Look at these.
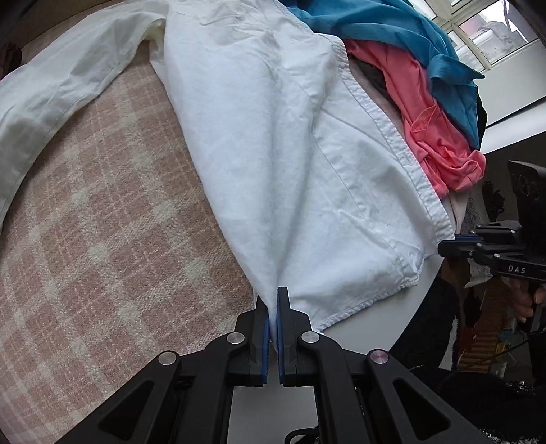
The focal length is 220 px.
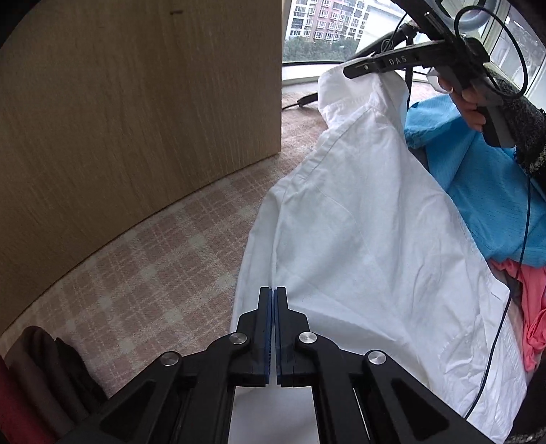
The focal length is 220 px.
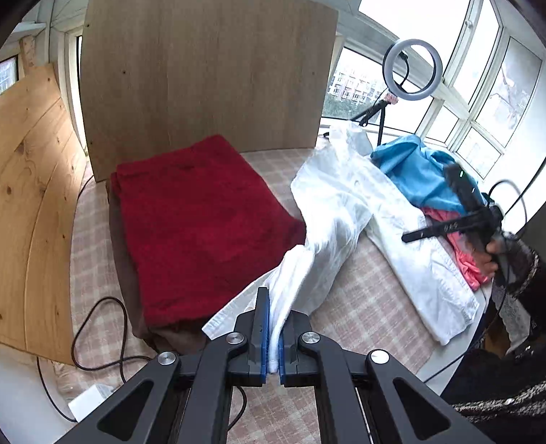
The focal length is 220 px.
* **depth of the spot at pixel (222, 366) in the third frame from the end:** 5.8 centimetres
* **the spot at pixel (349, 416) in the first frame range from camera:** 3.5 centimetres
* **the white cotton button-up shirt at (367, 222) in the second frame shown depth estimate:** 15.5 centimetres
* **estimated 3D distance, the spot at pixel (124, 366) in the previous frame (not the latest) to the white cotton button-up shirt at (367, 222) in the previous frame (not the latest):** 20.2 centimetres
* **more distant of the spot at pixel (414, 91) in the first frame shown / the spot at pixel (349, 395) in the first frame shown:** the spot at pixel (414, 91) in the first frame shown
